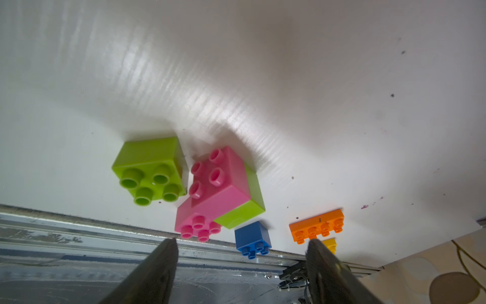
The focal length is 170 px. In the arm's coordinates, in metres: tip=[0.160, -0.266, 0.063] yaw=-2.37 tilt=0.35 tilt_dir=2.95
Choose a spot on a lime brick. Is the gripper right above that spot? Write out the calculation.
Lime brick: at (149, 171)
Where the gripper would land: (234, 208)
Gap right in the image ≈ -0.044 m
Gap up in the image ≈ 0.031 m
Image right, in the arm's axes = (cos(yaw), sin(yaw)) = (cos(-2.37), sin(-2.37)) = (-0.717, -0.697)
Image up, in the arm's axes = (-sin(yaw), cos(yaw)) = (0.697, -0.717)
Move = gap right × image right + gap up × image up = -0.044 × (-0.717, -0.697) + 0.031 × (0.697, -0.717) = (0.053, 0.008) m
Target = tip + move = (0.160, -0.266) + (0.053, 0.008) = (0.213, -0.258) m
Distance to move = √(0.053² + 0.008²) = 0.054 m
Lined up (within 0.02 m)? 0.054 ≥ 0.02, so no
